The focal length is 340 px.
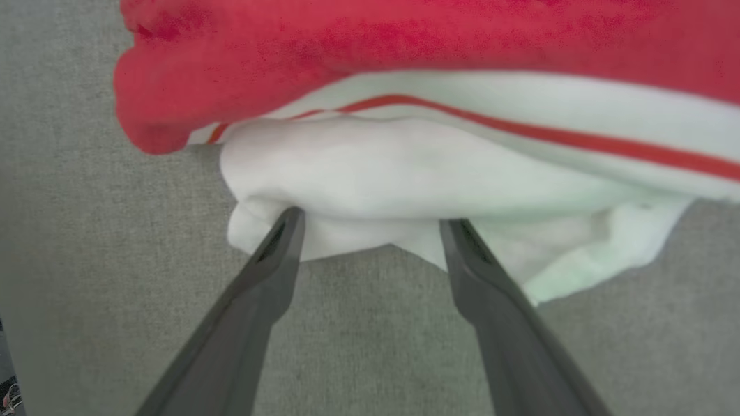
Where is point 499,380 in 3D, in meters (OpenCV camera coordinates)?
(0.026, 0.034, 0.068)

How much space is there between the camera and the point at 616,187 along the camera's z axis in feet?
0.268

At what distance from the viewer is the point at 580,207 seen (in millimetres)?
88

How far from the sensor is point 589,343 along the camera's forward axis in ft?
0.453

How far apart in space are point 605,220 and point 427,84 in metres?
0.061

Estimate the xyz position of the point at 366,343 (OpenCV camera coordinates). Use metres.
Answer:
(-0.001, 0.052, 0.132)

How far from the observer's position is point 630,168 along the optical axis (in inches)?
2.97

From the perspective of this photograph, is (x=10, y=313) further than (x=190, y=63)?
Yes

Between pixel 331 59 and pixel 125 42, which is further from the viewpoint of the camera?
pixel 125 42

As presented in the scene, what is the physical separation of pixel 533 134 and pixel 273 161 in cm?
7.0

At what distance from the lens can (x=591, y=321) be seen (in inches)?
5.37

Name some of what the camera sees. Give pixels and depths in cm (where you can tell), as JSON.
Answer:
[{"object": "red cloth", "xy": [452, 13]}, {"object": "bunched white sleeve", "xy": [410, 186], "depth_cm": 9.3}]

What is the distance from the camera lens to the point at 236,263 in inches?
5.03

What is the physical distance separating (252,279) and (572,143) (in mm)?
80

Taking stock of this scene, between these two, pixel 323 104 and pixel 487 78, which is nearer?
pixel 487 78

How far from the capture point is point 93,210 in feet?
0.418

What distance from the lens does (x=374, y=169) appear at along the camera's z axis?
0.095 metres

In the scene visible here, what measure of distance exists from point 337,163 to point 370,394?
96mm
